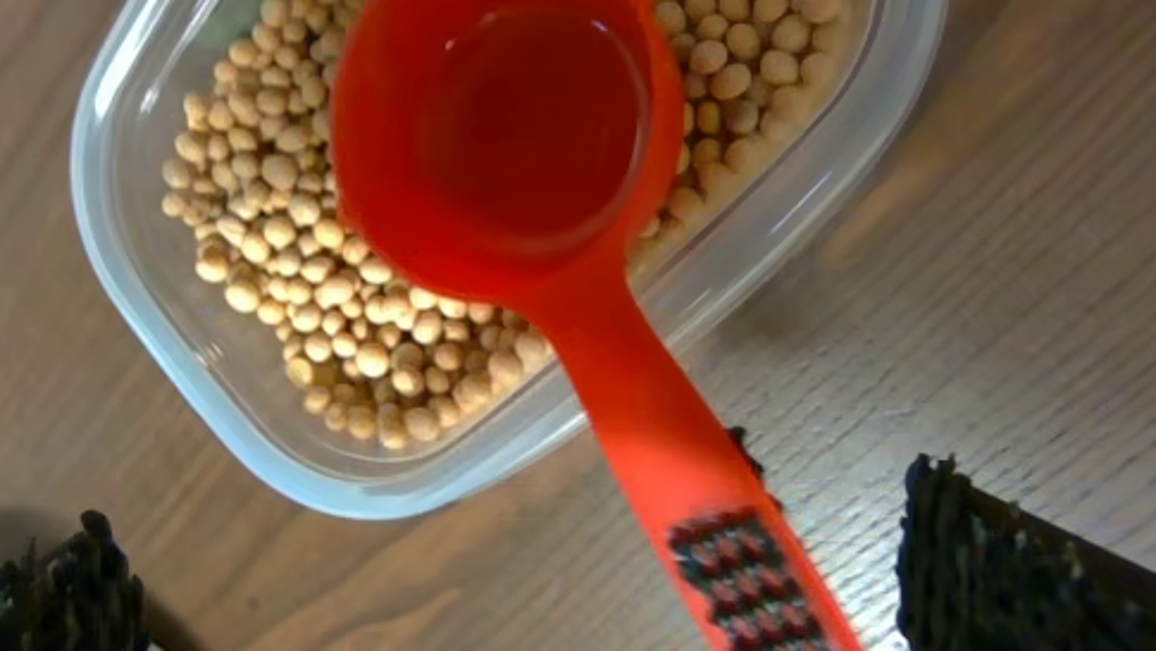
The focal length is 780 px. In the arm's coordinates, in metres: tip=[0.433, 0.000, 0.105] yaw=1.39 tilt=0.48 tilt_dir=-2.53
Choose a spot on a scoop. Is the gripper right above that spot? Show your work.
Scoop: pixel (506, 122)
Going straight down, the gripper lands at: (645, 387)
Offset right in the image ~ -0.020 m
Offset up in the image ~ 0.063 m
Image right, in the arm's axes = (cos(yaw), sin(yaw)) = (cos(1.39), sin(1.39)) = (0.180, 0.984)
Image up, in the arm's axes = (-sin(yaw), cos(yaw)) = (-0.984, 0.180)
Move = offset right * image right + offset up * image up = -0.020 * (0.180, 0.984) + 0.063 * (-0.984, 0.180) = (-0.066, -0.008) m
New position = tip + move = (0.433, 0.000) + (-0.066, -0.008) = (0.367, -0.008) m
Distance to move = sqrt((-0.066)**2 + (-0.008)**2) = 0.066 m
Lined up (within 0.02 m)? 0.066 >= 0.02, so no
